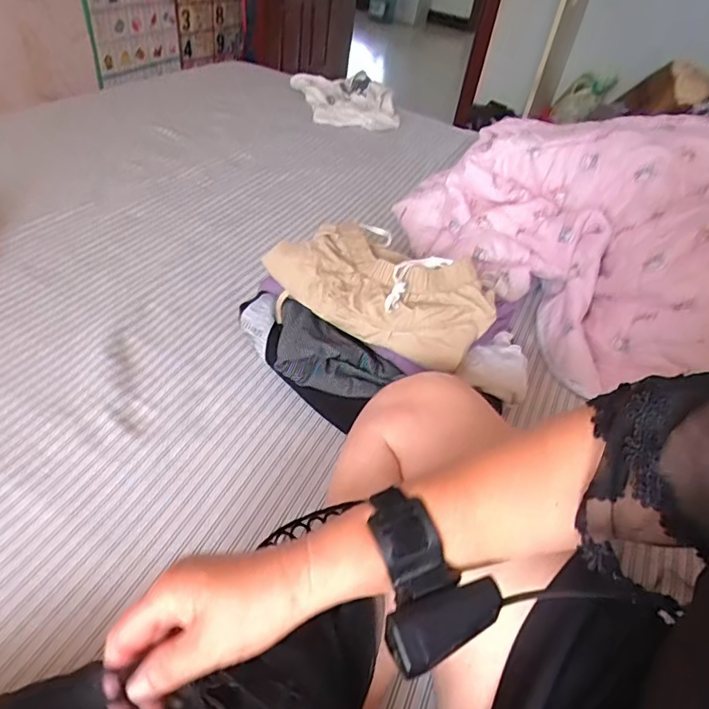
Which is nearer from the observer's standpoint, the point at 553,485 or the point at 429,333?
the point at 553,485

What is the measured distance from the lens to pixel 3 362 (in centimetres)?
62.9

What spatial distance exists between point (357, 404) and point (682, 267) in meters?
0.471

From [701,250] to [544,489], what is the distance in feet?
1.832

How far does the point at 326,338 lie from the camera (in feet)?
2.001

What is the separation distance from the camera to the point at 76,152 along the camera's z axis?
1084mm

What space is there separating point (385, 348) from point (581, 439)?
0.313 metres

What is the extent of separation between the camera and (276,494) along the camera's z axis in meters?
0.540

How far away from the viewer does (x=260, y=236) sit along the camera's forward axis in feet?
2.972

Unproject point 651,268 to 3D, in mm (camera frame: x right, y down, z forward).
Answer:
(394, -115, 692)

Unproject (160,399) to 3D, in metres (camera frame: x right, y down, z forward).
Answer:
(-0.226, 0.052, 0.609)

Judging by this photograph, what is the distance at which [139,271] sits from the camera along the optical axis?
791mm

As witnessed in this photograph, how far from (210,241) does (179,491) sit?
1.626 ft

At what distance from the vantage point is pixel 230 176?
110.5cm

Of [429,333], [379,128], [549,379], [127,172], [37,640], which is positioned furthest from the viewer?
[379,128]

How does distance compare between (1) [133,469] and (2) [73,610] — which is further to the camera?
(1) [133,469]

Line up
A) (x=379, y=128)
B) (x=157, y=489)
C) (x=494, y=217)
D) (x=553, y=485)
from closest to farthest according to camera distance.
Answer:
(x=553, y=485) < (x=157, y=489) < (x=494, y=217) < (x=379, y=128)

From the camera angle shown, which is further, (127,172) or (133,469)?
(127,172)

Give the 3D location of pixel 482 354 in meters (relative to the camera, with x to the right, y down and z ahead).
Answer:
(0.158, 0.000, 0.640)

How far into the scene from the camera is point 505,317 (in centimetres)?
67.6

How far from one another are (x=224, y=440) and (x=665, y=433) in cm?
42.7

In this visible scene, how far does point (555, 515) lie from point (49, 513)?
1.458 feet

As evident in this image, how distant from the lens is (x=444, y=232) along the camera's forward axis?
869 millimetres
